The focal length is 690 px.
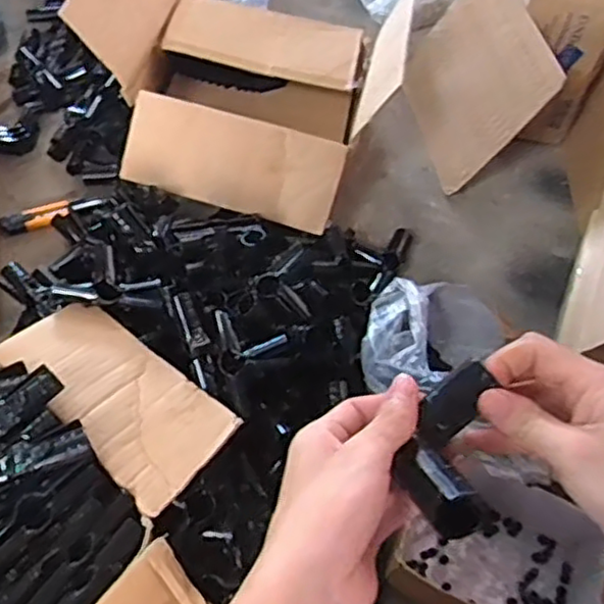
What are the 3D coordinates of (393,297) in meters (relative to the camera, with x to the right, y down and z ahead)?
(0.115, -0.007, 0.882)

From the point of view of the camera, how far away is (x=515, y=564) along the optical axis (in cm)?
83.7

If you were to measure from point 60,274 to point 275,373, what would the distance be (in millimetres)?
359

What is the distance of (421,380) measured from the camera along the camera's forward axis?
0.80 meters

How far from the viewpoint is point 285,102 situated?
117.1cm

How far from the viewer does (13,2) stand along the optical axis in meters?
1.27

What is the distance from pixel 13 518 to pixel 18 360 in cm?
17.8

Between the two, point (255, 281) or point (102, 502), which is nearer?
point (102, 502)

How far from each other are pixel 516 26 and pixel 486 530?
735 mm

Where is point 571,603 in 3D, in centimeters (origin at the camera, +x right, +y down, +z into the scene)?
(29.7, 33.2, 79.9)

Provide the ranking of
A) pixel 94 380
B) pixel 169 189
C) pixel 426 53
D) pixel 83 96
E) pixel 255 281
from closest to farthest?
pixel 94 380, pixel 255 281, pixel 169 189, pixel 83 96, pixel 426 53

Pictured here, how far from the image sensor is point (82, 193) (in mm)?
1064

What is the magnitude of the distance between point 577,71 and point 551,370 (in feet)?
2.77

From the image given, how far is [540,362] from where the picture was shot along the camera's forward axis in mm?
398

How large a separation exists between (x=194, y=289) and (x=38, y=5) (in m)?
0.81

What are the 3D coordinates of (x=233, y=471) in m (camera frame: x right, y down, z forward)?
(-0.077, 0.185, 0.764)

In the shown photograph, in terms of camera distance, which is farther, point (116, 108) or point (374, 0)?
point (374, 0)

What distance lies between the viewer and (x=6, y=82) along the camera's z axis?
3.865ft

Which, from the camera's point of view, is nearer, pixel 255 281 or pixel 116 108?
pixel 255 281

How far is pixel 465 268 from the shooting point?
1040mm

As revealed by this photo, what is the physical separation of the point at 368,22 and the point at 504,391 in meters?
1.14

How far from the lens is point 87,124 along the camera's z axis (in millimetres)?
1065

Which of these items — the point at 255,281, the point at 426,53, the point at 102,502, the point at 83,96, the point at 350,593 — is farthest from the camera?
the point at 426,53
